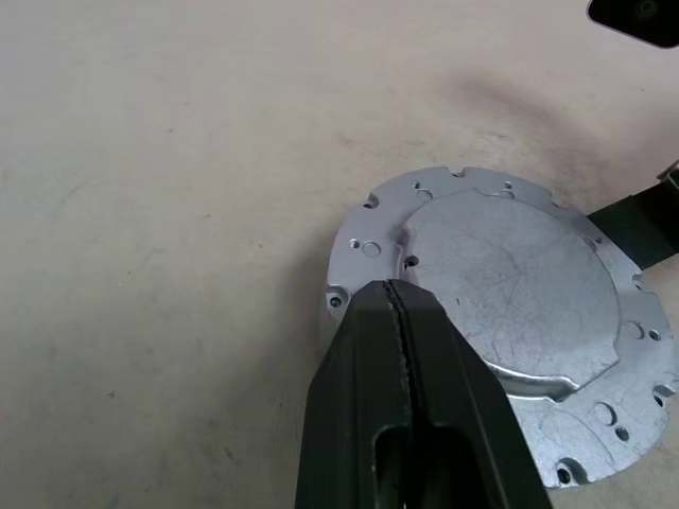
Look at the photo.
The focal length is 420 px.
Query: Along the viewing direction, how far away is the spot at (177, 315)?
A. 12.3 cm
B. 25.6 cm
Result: A
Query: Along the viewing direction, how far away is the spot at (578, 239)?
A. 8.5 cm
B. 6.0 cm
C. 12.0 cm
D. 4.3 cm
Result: C
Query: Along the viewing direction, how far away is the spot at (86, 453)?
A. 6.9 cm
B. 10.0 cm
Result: B
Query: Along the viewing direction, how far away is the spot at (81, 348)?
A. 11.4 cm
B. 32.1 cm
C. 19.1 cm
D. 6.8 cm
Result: A
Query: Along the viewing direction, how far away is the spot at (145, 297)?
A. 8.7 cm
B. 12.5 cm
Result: B
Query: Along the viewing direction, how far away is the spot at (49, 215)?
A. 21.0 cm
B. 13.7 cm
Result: B
